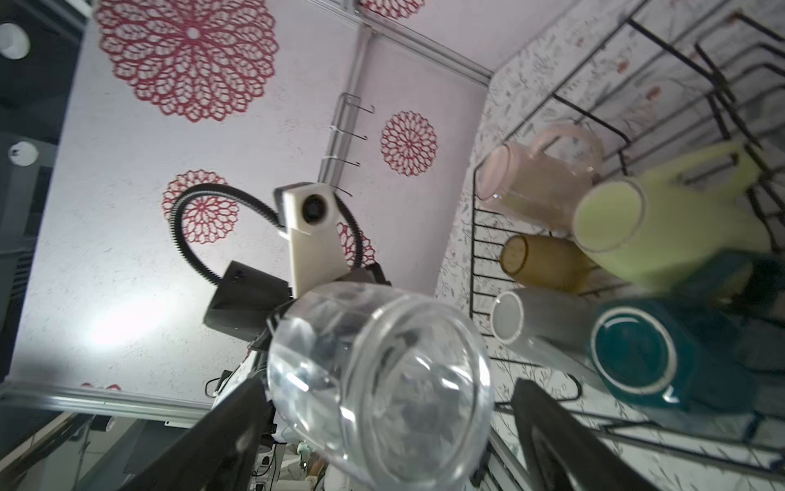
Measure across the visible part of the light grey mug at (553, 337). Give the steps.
True size ≈ 7.7 cm
Edges: (542, 365), (571, 294)
Size in pixels = sqrt((571 - 542)^2 + (365 - 294)^2) = 77 px
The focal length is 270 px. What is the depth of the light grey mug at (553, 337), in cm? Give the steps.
Depth = focal length * true size / size in pixels = 270 * 7.7 / 77 = 27.0 cm
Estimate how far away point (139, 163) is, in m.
0.642
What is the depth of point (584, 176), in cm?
34.5
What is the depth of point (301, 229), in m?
0.207
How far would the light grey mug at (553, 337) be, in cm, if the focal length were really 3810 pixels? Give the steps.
Depth = focal length * true size / size in pixels = 3810 * 7.7 / 77 = 381.0 cm
